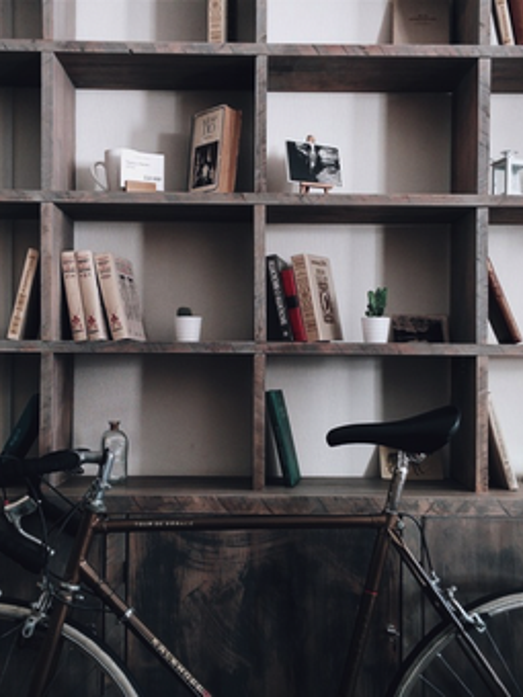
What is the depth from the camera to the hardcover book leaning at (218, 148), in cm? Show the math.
Edge pixels: (221, 104), (216, 192)
True size across the line of sight ≈ 24.9 cm
Size in pixels = √((221 − 216)² + (192 − 104)²) = 88 px
Focal length ≈ 740 px
Depth = focal length × true size / size in pixels = 740 × 24.9 / 88 = 209.4 cm
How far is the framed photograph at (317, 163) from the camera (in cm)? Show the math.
Edge pixels: (287, 163), (340, 163)
True size across the line of sight ≈ 15.2 cm
Size in pixels = 340 − 287 = 53 px
Depth = focal length × true size / size in pixels = 740 × 15.2 / 53 = 212.2 cm
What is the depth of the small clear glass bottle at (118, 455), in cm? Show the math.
Edge pixels: (114, 420), (114, 482)
True size across the line of sight ≈ 18.1 cm
Size in pixels = 482 − 420 = 62 px
Depth = focal length × true size / size in pixels = 740 × 18.1 / 62 = 216.0 cm
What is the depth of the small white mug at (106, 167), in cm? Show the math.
Edge pixels: (109, 148), (109, 190)
True size across the line of sight ≈ 11.7 cm
Size in pixels = 190 − 148 = 42 px
Depth = focal length × true size / size in pixels = 740 × 11.7 / 42 = 206.1 cm
